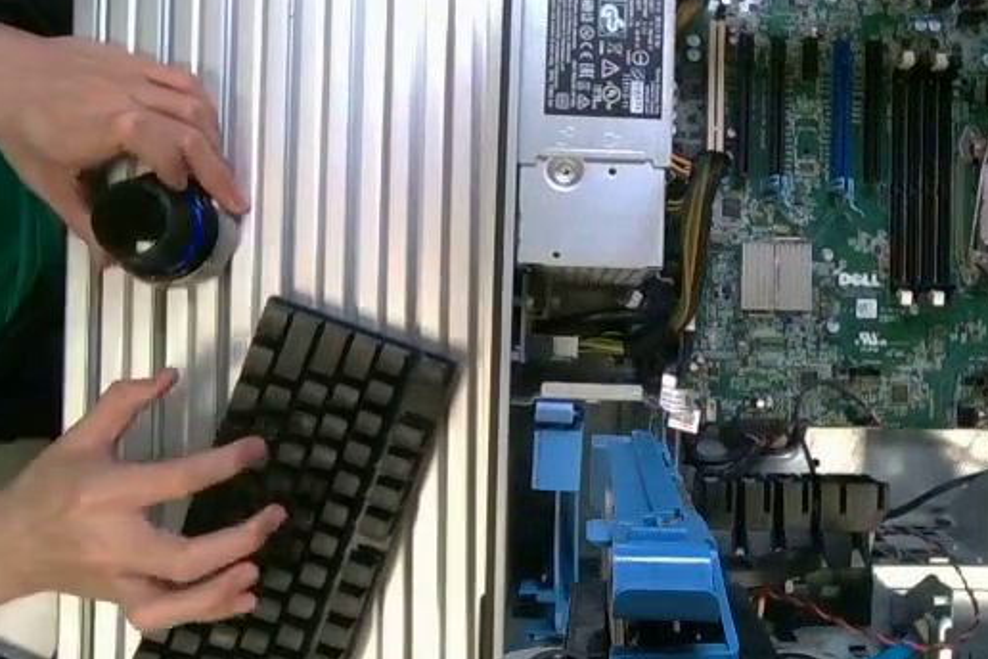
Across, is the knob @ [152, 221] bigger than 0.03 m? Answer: yes
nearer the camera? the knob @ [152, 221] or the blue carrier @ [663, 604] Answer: the blue carrier
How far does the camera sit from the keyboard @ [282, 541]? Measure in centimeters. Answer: approx. 45 cm
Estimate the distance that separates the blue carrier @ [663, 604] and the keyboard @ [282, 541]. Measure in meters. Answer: approx. 0.39 m
